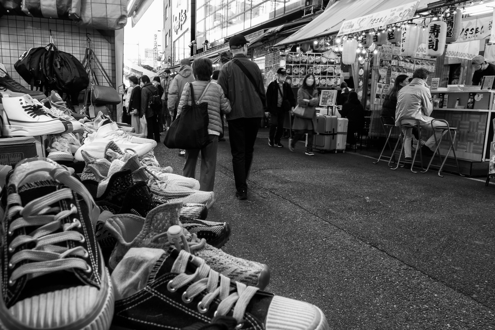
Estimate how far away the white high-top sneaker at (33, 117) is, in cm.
187.0
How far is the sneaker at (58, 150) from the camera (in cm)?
197.9
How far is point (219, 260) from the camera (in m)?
0.83
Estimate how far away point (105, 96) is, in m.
3.77
